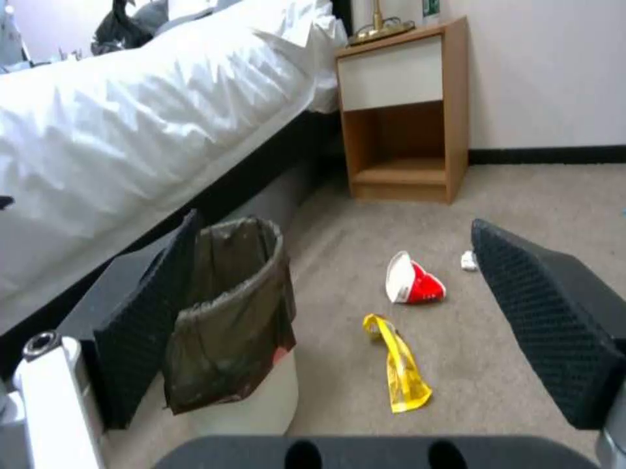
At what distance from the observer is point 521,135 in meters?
1.146

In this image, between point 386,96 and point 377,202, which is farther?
point 377,202

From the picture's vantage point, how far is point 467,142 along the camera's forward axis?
1.216 meters

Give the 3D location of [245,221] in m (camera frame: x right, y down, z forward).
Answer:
(-0.131, -0.020, 0.610)

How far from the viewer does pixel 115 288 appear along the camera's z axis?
82 mm

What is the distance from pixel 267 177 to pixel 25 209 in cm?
58.8

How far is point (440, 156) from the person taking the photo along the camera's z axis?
1221 millimetres

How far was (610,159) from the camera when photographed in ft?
3.397

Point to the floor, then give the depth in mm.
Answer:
(522, 196), 1010 mm

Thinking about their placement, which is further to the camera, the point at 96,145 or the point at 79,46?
the point at 79,46

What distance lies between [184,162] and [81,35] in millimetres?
2238

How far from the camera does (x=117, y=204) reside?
610 millimetres

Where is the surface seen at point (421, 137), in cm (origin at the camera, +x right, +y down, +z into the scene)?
(43.8, -29.9, 129.5)

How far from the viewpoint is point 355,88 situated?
3.586 ft

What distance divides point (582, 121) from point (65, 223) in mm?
1430

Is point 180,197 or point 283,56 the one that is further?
point 283,56

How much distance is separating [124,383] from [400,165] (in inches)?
49.41

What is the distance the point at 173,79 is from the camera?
700 millimetres
